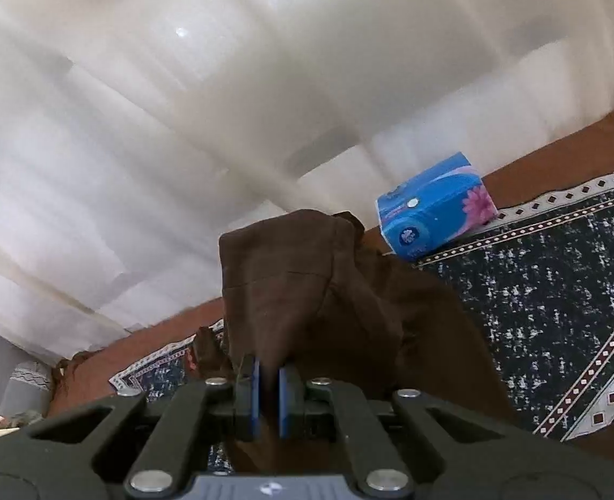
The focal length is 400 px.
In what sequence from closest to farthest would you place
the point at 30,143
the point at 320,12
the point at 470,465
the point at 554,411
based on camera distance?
the point at 470,465 → the point at 554,411 → the point at 320,12 → the point at 30,143

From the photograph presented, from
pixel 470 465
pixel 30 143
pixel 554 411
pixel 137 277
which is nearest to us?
pixel 470 465

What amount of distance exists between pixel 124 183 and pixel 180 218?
0.367ft

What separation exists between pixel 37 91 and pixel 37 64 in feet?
0.159

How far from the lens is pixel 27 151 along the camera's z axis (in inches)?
21.80

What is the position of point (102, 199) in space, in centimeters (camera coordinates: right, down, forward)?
(-35.1, -9.2, 62.4)

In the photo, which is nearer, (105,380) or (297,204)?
(297,204)

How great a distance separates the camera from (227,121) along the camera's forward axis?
51.8cm

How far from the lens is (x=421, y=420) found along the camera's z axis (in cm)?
7.5

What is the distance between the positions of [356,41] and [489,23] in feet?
0.526

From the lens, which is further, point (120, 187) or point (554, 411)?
point (120, 187)

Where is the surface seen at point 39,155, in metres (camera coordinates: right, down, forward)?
(-0.451, -0.173, 0.559)

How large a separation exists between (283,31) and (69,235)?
0.567 meters

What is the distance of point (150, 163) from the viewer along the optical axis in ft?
1.870

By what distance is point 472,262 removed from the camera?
424 millimetres

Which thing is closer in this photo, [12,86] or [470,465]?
[470,465]

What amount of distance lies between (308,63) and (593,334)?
419 millimetres

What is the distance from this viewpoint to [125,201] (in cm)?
62.6

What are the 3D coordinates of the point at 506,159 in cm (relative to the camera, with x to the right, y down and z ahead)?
(27.6, -12.6, 49.1)

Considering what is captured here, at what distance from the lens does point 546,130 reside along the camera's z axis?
44.8 cm

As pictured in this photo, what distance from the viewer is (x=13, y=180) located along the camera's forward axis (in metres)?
0.598

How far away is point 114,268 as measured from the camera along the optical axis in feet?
2.433

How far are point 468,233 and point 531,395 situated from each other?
218 millimetres
